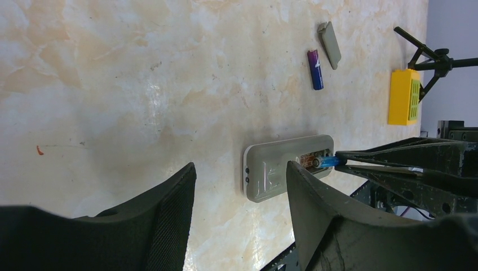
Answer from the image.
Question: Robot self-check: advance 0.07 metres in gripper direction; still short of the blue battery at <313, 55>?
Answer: Yes

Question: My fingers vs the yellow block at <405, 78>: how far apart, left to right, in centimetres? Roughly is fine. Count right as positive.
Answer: 29

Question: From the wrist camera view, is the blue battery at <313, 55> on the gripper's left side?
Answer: No

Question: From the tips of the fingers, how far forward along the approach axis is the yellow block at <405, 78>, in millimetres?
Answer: 276

